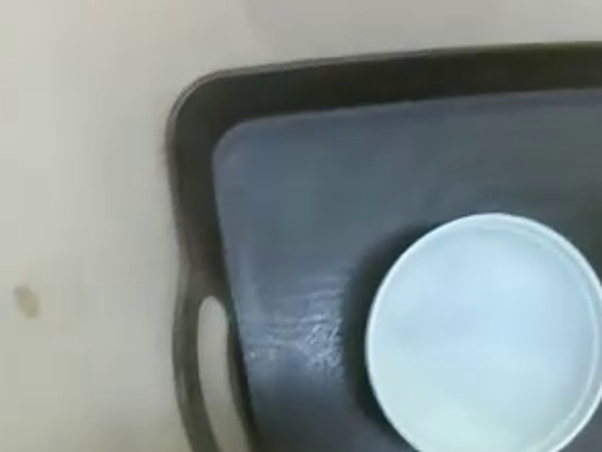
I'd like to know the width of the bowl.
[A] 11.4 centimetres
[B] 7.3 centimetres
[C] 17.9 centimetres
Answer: A
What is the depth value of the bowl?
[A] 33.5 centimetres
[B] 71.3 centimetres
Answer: A
